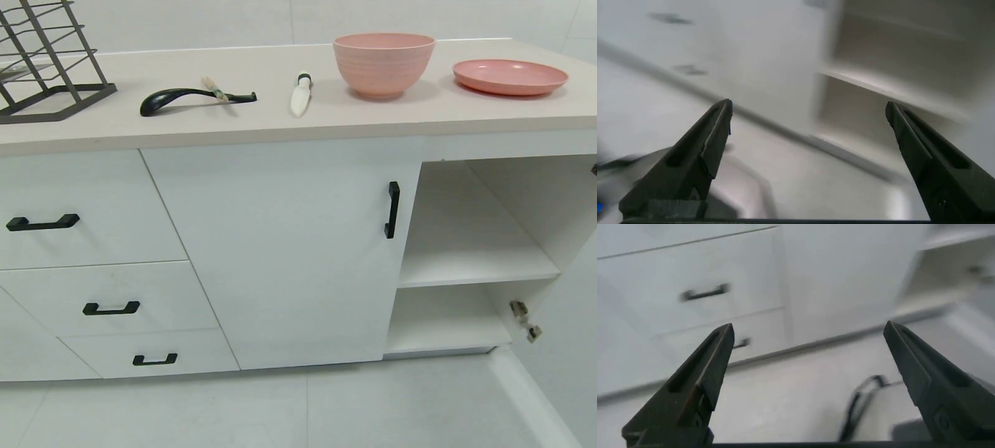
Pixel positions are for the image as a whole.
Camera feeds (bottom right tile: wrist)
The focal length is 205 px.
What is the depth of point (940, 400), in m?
0.080
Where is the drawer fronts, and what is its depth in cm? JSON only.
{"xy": [690, 298], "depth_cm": 46.8}
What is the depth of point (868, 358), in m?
0.825
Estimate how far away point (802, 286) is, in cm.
54.2
